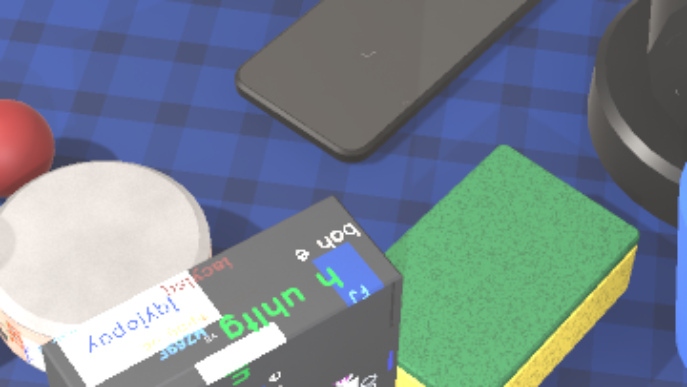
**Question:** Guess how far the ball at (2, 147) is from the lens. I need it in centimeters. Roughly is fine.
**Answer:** 69

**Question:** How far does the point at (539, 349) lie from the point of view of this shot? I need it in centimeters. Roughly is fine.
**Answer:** 64

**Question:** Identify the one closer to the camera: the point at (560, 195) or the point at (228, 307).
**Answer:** point at (228, 307)

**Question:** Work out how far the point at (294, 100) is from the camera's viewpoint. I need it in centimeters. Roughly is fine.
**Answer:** 75

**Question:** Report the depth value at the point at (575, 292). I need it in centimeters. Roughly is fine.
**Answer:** 65

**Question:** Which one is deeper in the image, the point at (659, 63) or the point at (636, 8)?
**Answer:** point at (636, 8)

